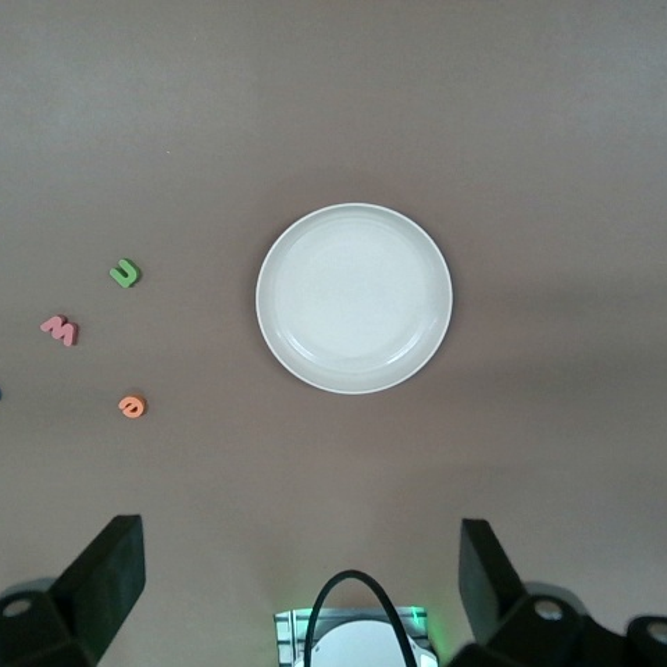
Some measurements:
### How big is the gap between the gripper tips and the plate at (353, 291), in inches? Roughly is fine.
Estimated at 16 inches.

